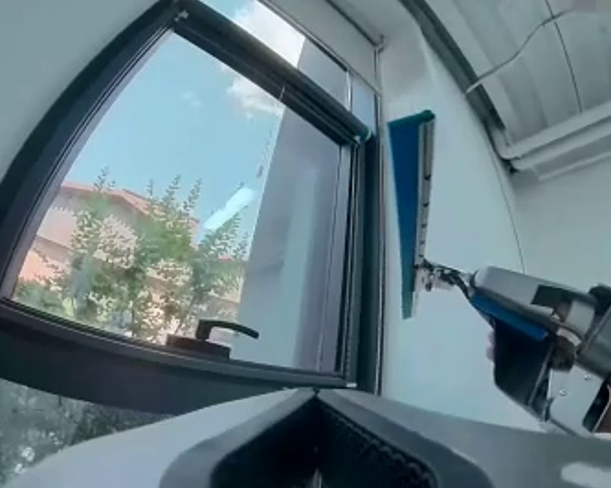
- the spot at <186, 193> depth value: 58.2 cm
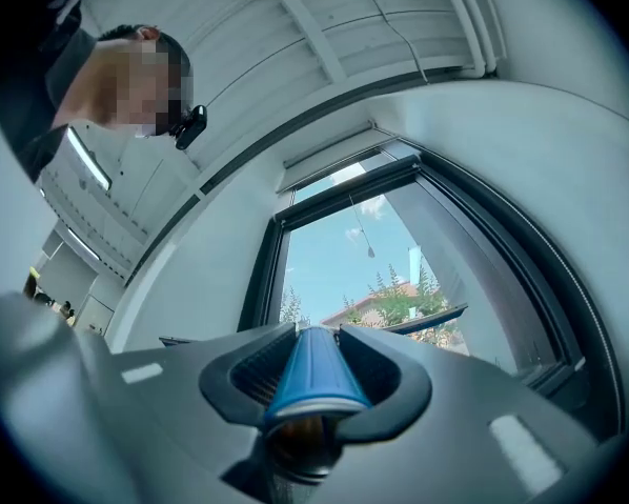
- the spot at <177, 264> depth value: 31.3 cm
